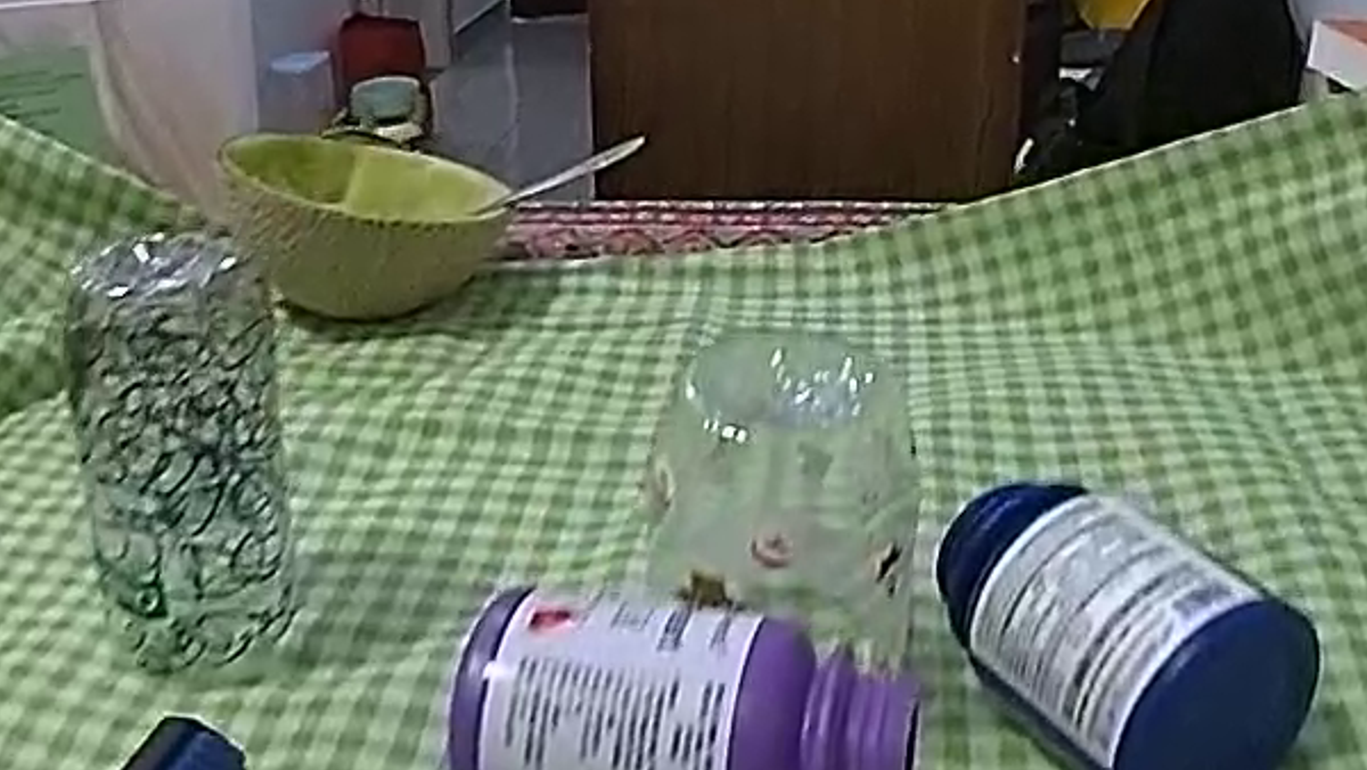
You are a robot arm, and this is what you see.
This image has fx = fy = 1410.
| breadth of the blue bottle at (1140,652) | 5.8 cm |
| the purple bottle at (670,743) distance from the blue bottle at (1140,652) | 10.6 cm |
